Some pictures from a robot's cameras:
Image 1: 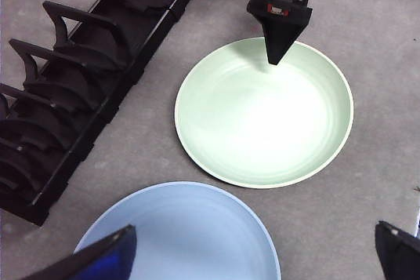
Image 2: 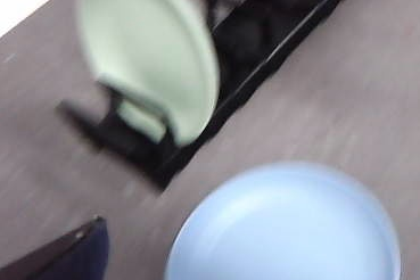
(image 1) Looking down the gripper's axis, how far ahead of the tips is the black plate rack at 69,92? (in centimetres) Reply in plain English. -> Roughly 30.7 centimetres.
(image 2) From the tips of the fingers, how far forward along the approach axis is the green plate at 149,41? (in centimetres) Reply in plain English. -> I'd say 42.2 centimetres.
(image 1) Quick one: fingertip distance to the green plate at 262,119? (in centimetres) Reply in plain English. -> Around 29.5 centimetres, I'd say.
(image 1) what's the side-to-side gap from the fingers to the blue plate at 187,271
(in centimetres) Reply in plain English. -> It comes to 6.7 centimetres left.
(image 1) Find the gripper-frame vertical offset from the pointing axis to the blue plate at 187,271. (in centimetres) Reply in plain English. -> Looks like 14.7 centimetres down.
